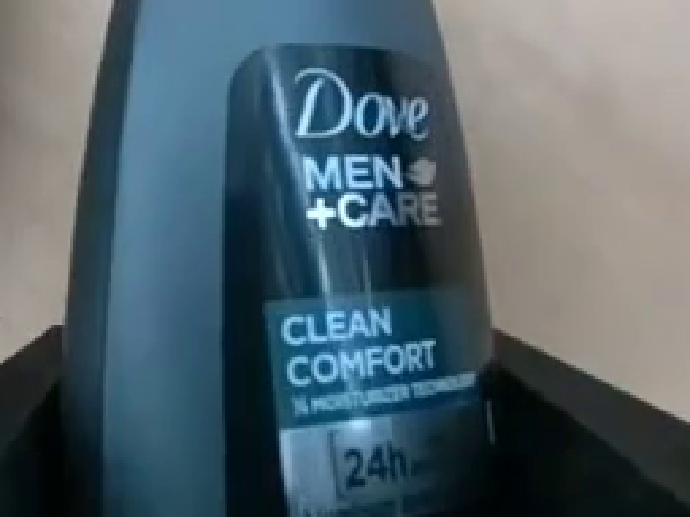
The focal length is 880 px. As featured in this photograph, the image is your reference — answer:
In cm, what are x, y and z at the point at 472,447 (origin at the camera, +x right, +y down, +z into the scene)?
(1.1, 1.8, 8.6)

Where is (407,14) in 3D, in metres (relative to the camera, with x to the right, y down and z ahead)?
(0.006, -0.024, 0.089)

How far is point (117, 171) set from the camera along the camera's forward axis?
80 mm

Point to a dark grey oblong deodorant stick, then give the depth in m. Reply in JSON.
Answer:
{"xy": [288, 261], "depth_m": 0.078}

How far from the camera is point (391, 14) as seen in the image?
0.087m

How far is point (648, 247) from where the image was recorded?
0.128m

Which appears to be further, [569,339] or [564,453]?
[569,339]

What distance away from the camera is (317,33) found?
3.23 inches

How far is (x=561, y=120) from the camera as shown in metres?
0.122

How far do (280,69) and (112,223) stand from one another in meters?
0.021

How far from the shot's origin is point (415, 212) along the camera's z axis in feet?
0.278

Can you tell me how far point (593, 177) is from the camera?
0.125 meters

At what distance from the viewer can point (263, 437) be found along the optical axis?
7.7 cm

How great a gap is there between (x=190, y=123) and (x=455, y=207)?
1.09 inches

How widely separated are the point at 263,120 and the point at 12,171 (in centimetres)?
6.0

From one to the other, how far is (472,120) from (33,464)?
7.4 centimetres

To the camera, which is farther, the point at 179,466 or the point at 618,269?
the point at 618,269
